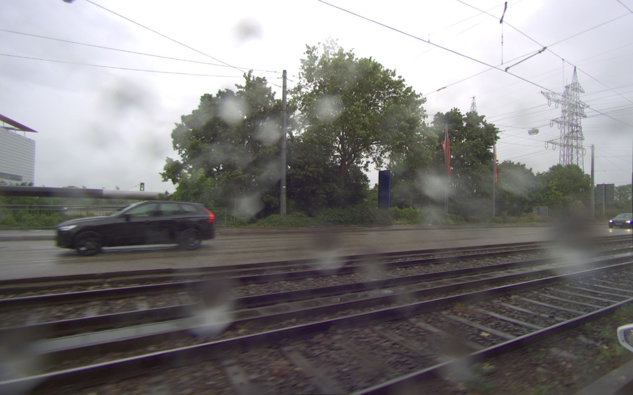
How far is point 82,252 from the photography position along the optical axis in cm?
979

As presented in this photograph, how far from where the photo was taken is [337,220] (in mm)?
25365

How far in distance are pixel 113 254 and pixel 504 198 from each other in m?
45.8

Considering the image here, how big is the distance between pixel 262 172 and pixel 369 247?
12.6 metres

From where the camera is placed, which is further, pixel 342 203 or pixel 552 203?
pixel 552 203

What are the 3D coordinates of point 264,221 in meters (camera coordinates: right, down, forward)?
(-3.85, 1.48, 23.02)

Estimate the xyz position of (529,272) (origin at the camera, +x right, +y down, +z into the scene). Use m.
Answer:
(5.08, 1.68, 7.84)

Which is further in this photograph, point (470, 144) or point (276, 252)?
point (470, 144)

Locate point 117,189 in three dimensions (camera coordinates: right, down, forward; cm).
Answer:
(-2050, -106, 3299)

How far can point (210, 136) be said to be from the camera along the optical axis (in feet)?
83.7

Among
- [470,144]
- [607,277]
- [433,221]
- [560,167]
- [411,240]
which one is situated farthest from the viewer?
[560,167]

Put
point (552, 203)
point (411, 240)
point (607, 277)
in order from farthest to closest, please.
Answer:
1. point (552, 203)
2. point (411, 240)
3. point (607, 277)

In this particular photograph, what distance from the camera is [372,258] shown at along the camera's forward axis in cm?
939

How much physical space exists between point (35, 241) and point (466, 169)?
40122 millimetres

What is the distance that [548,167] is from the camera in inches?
2688

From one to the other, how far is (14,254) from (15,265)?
7.79 feet

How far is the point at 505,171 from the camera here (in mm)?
47738

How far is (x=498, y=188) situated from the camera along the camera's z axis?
43.6m

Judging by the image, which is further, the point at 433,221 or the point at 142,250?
the point at 433,221

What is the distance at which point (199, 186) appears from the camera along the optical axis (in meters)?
20.6

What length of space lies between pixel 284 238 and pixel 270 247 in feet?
10.5

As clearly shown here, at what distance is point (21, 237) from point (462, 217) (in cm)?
4190

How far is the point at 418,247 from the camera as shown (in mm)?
12233
